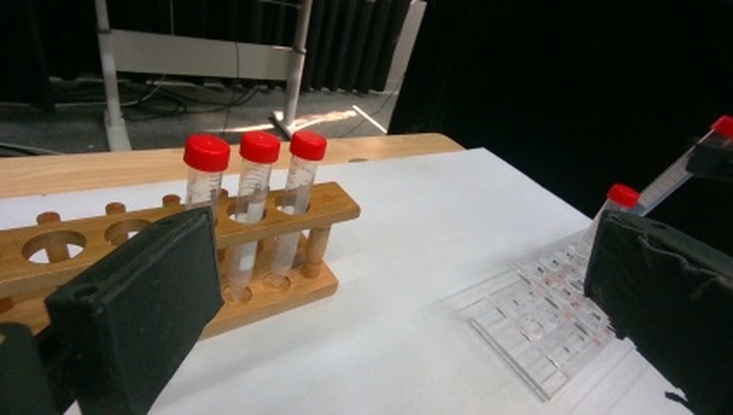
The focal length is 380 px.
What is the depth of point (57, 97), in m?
1.561
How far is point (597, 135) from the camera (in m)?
1.101
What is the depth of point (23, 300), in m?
0.213
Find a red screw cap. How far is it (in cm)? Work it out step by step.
Pixel: (258, 146)
Edge pixels: (241, 147), (279, 147)
Apparent span = 279 - 241 = 38 px
Real span ~ 2.0 cm
Depth = focal length * real span / apparent span = 380 * 2.0 / 38 = 20.0 cm
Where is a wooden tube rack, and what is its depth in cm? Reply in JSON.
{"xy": [31, 279], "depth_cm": 15.5}
